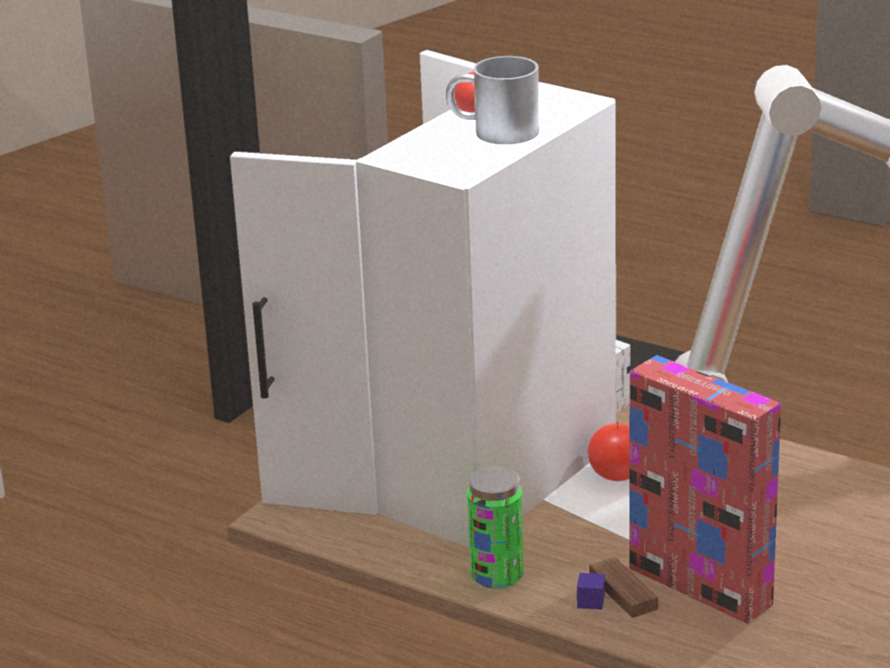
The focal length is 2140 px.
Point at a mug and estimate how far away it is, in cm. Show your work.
Position in the image: (501, 100)
Edge pixels: (447, 102), (538, 100)
Size in pixels = √((538 - 447)² + (102 - 100)²) = 91 px
Real size ≈ 11.7 cm
Depth = focal length × real size / size in pixels = 2140 × 11.7 / 91 = 275.1 cm
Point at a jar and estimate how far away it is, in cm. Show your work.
Position in the image: (495, 527)
Edge pixels: (493, 466), (498, 588)
Size in pixels = √((498 - 493)² + (588 - 466)²) = 122 px
Real size ≈ 15.4 cm
Depth = focal length × real size / size in pixels = 2140 × 15.4 / 122 = 270.1 cm
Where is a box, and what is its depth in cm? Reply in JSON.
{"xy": [703, 486], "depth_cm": 255.4}
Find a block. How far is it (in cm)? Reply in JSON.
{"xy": [626, 588], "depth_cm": 263.1}
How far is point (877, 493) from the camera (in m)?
2.836
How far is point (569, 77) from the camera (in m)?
6.799
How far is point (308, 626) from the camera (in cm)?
421.2
